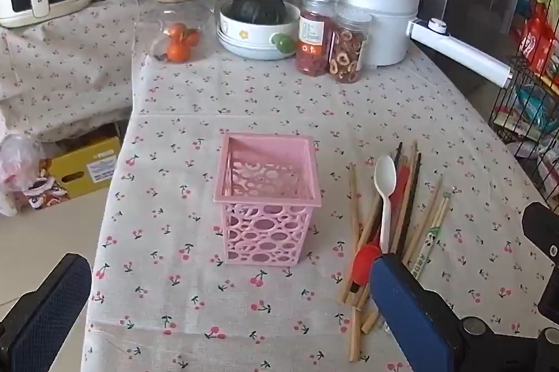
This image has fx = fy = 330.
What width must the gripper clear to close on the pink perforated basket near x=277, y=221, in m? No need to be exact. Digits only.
0.08
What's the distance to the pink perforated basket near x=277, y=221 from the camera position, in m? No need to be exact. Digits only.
0.25
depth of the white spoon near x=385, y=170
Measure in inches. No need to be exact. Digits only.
14
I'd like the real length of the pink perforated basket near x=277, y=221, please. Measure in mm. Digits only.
119
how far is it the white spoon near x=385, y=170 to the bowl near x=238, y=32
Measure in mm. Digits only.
345
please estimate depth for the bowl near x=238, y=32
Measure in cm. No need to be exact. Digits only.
55
